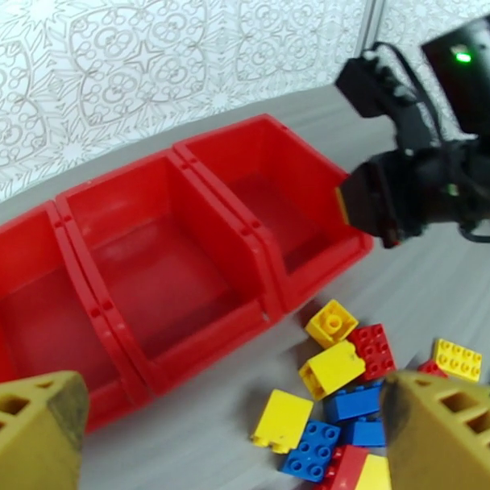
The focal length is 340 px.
Question: If the containers at (85, 278) is the target, which direction of camera turn would correct the aim, left or right?
Answer: left

Question: Would it be wrong to say the legos at (330, 370) is in the right half of the picture?
Answer: no

